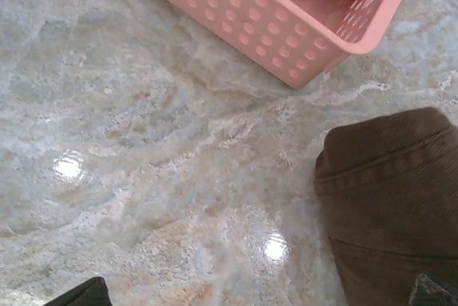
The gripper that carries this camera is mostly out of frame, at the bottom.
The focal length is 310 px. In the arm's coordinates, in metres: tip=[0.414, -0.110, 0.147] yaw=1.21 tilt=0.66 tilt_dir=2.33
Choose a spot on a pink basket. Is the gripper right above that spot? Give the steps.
Pink basket: at (280, 31)
Spot straight below the gripper: (198, 253)
Gap right in the image ≈ 0.043 m
Gap up in the image ≈ 0.146 m
Image right, in the arm's axes = (cos(yaw), sin(yaw)) = (cos(1.21), sin(1.21)) = (0.353, 0.936)
Image up, in the arm's axes = (-sin(yaw), cos(yaw)) = (-0.936, 0.353)
Move = gap right × image right + gap up × image up = 0.043 × (0.353, 0.936) + 0.146 × (-0.936, 0.353) = (-0.121, 0.092) m
Goal = tip + move = (0.414, -0.110) + (-0.121, 0.092) = (0.293, -0.018) m
Distance to move = √((-0.121)² + 0.092²) = 0.152 m
Lined up (within 0.02 m)? 0.152 ≥ 0.02, so no
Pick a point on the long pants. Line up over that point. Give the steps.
Long pants: at (408, 231)
Spot straight below the gripper: (198, 253)
Gap right in the image ≈ 0.110 m
Gap up in the image ≈ 0.016 m
Image right, in the arm's axes = (cos(yaw), sin(yaw)) = (cos(1.21), sin(1.21)) = (0.353, 0.936)
Image up, in the arm's axes = (-sin(yaw), cos(yaw)) = (-0.936, 0.353)
Move = gap right × image right + gap up × image up = 0.110 × (0.353, 0.936) + 0.016 × (-0.936, 0.353) = (0.024, 0.109) m
Goal = tip + move = (0.414, -0.110) + (0.024, 0.109) = (0.438, -0.001) m
Distance to move = √(0.024² + 0.109²) = 0.112 m
Lined up before moving (within 0.02 m)? 0.112 ≥ 0.02, so no
